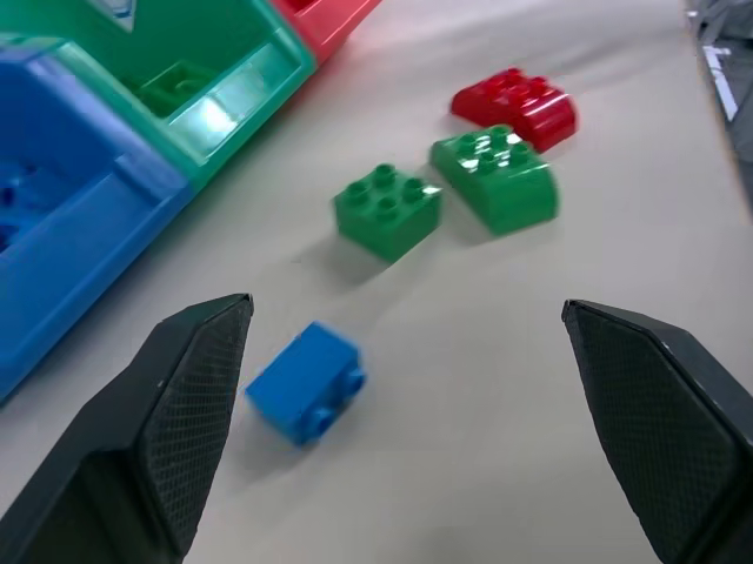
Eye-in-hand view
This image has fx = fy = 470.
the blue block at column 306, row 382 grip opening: 33 mm
